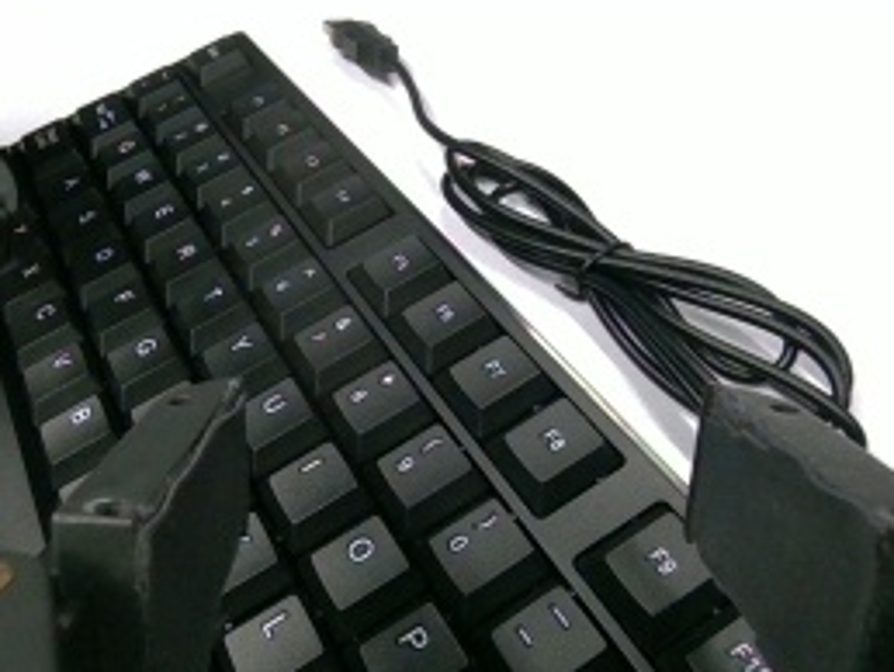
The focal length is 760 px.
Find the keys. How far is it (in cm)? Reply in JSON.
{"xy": [310, 479], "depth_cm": 14.2}
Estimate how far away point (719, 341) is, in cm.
16.0
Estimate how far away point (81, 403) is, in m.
0.166
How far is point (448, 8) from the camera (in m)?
0.277
